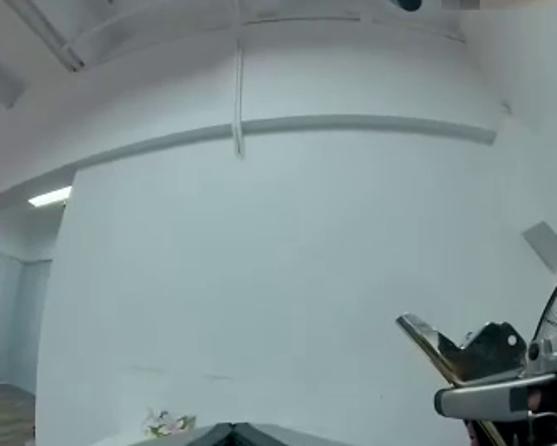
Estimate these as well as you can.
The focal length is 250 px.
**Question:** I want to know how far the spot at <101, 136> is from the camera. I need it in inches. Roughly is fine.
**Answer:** About 54 inches

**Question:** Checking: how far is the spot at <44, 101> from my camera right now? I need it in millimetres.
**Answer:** About 1866 millimetres

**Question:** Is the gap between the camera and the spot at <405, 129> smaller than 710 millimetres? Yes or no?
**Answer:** No

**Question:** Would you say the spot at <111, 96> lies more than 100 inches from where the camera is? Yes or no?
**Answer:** No

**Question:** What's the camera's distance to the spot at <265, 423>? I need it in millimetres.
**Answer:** About 675 millimetres

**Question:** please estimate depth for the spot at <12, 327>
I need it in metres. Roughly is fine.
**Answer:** About 2.86 metres

